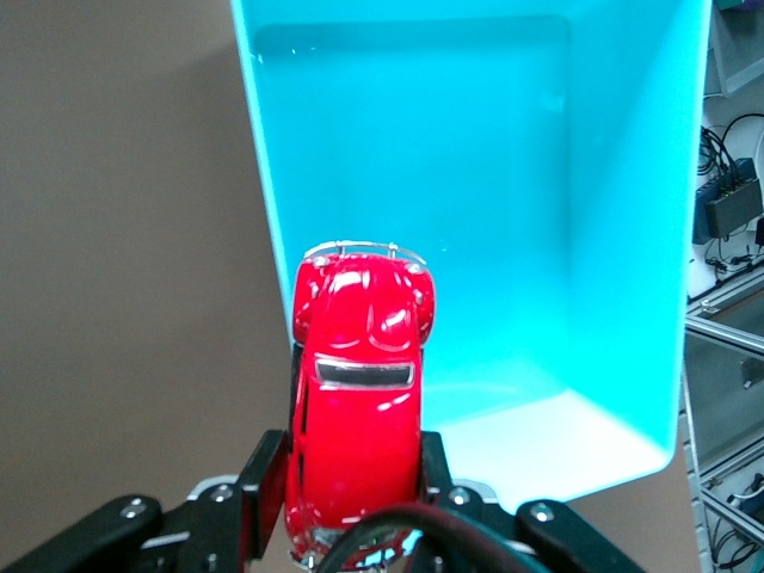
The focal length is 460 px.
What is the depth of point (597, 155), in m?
0.327
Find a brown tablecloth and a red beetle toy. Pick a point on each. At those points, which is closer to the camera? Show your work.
Brown tablecloth: pixel (121, 239), depth ≈ 26.2 cm
Red beetle toy: pixel (359, 395), depth ≈ 13.1 cm
Depths: 13.1 < 26.2
Closer to the camera: red beetle toy
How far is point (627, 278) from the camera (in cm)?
32.2
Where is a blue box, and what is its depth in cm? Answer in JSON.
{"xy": [621, 239], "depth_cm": 32.1}
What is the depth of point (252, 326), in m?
0.292
